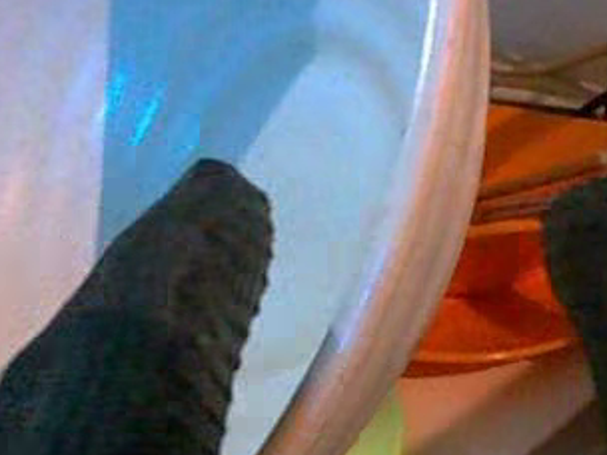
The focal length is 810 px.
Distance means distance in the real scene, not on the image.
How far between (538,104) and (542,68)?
0.083 feet

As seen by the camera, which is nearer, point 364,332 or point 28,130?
point 364,332

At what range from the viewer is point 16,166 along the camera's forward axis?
0.701 ft

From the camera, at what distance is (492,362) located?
0.33 m

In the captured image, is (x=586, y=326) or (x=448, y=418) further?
(x=448, y=418)

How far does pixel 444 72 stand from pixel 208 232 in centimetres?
3.2

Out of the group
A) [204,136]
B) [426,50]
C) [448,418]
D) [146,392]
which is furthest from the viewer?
[448,418]

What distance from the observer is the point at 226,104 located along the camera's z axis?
7.64 inches

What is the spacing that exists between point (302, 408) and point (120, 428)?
0.03 meters

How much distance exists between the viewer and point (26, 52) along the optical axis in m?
0.21

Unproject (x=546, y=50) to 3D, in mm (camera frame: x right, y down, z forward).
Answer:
(161, -117, 513)

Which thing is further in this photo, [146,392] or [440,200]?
[440,200]

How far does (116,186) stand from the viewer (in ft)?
0.69

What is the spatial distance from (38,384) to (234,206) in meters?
0.04

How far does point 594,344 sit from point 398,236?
0.03 m

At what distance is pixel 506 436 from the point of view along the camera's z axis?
0.987 feet

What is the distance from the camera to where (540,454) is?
28.9cm

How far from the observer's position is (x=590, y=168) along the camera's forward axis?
14.35 inches

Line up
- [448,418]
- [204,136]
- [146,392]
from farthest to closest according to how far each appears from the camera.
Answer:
1. [448,418]
2. [204,136]
3. [146,392]

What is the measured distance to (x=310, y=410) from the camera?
0.09 metres

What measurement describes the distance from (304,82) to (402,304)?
93 mm

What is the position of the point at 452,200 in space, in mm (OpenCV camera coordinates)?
(18, -3, 99)

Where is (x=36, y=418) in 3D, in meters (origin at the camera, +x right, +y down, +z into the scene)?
(-0.020, 0.014, 0.065)
